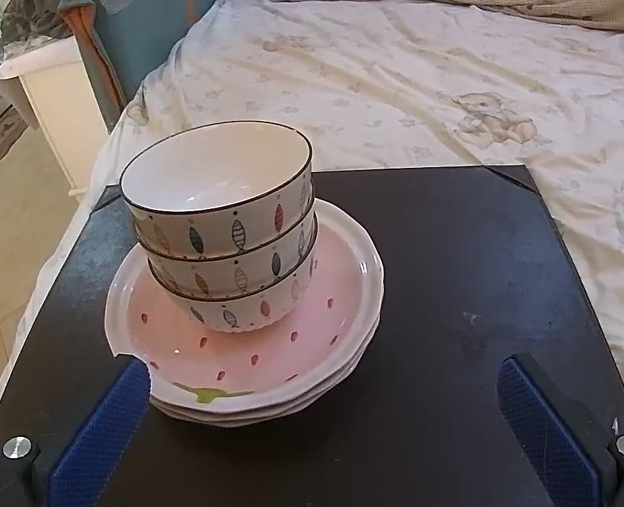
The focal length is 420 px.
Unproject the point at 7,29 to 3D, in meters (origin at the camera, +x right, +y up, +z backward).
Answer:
(-0.740, 0.526, -0.719)

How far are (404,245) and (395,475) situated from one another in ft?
0.64

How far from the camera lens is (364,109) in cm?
54.6

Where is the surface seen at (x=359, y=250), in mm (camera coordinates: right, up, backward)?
(34, 2, -306)

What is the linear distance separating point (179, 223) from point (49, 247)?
1.21 metres

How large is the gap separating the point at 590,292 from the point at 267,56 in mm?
623

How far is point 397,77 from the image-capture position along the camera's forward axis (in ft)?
1.95

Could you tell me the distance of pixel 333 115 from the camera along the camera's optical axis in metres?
0.54

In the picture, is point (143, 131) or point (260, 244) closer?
point (260, 244)

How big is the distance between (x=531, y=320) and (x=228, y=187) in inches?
9.53

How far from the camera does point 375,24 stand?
78.0cm

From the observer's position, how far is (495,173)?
0.42 m

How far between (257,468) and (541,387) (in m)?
0.21

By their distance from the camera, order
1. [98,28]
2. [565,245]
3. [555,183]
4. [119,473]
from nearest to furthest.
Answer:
[119,473]
[565,245]
[555,183]
[98,28]

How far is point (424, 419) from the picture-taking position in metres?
0.25

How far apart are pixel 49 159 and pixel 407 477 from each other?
1874mm

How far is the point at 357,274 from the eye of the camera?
11.65 inches

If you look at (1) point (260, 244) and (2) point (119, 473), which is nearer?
(1) point (260, 244)

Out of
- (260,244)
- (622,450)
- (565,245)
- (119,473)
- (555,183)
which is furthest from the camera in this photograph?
(555,183)

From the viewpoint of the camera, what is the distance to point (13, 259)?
1141 mm

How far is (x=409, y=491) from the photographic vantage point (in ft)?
0.72

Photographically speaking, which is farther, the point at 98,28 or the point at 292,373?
the point at 98,28

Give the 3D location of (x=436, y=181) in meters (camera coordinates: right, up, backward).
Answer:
(0.128, 0.073, -0.419)
